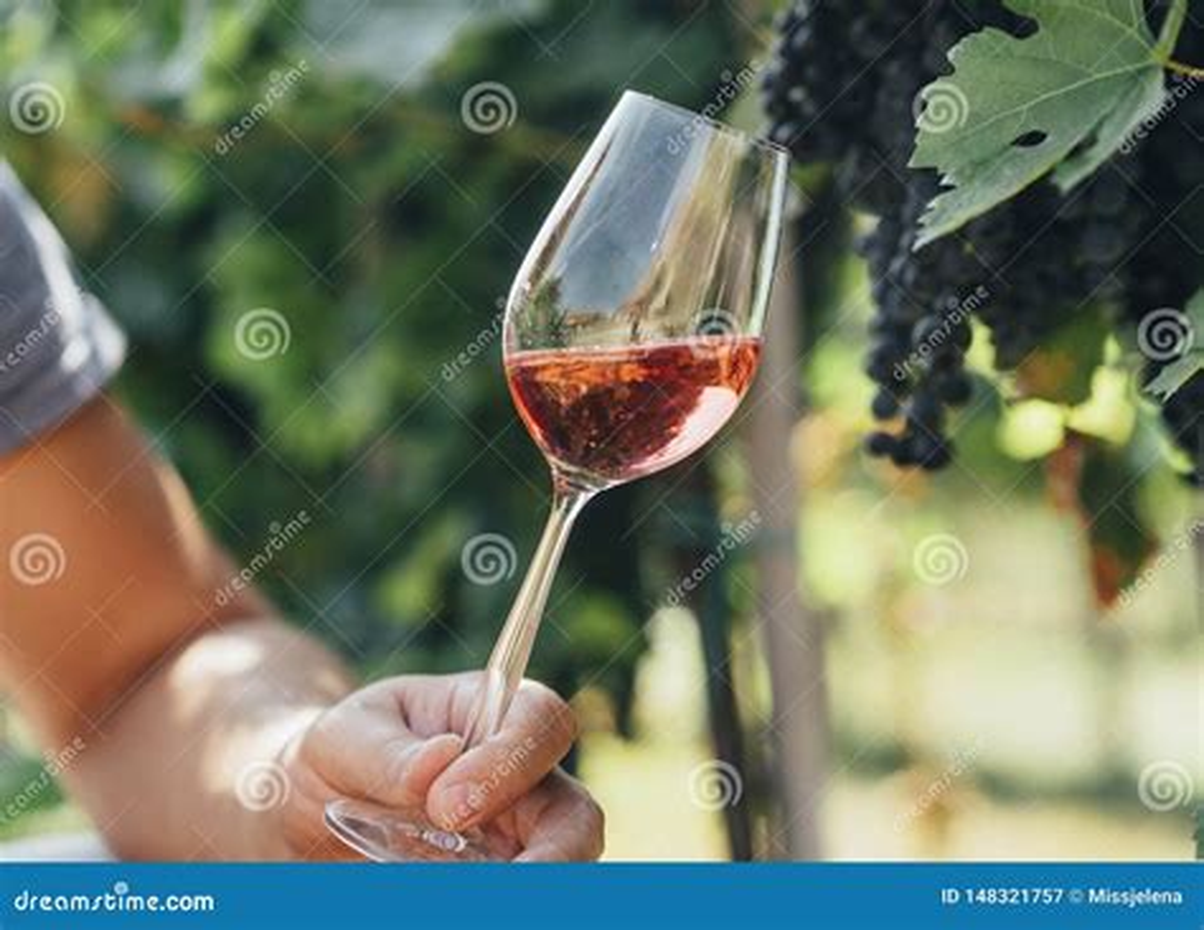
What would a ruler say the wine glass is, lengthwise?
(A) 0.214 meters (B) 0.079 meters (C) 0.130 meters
A

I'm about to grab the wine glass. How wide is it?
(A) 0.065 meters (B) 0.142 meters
A

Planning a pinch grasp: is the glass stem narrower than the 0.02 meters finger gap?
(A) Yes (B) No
A

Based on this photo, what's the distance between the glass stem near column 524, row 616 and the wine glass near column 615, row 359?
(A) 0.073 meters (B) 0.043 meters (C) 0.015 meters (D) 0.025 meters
A

